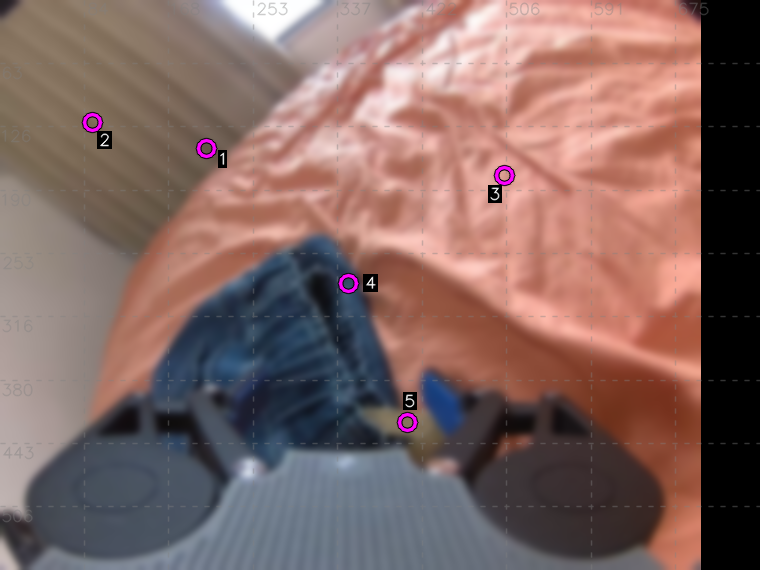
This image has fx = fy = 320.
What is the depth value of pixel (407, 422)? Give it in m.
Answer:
0.159 meters
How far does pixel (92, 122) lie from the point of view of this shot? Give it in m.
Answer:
1.142 meters
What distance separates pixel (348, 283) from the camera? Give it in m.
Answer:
0.251 meters
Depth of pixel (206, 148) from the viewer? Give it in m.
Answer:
1.425 meters
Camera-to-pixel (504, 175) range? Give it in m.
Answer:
0.212 meters
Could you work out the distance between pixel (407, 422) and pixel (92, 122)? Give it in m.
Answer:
1.924 meters
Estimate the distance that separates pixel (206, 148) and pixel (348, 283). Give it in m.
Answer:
1.545 meters
